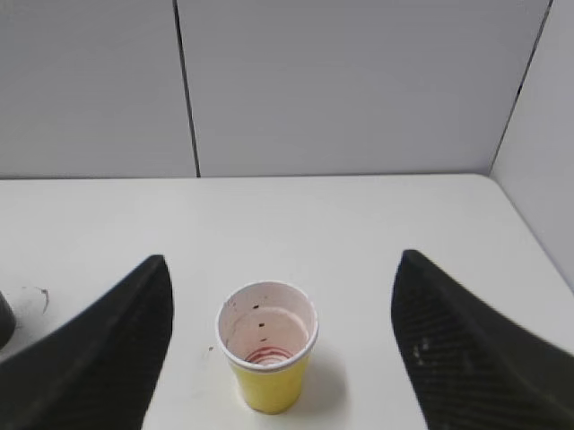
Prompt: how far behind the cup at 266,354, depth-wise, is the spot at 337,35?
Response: 110 mm.

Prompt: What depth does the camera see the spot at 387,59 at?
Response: 484 mm.

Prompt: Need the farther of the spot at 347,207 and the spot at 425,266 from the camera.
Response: The spot at 347,207.

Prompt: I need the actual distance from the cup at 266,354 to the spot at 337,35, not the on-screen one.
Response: 325 mm.

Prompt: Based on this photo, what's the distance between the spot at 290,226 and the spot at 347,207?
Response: 75 mm.

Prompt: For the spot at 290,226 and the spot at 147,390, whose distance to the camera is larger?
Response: The spot at 290,226.

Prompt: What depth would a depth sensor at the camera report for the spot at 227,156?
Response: 553 mm.

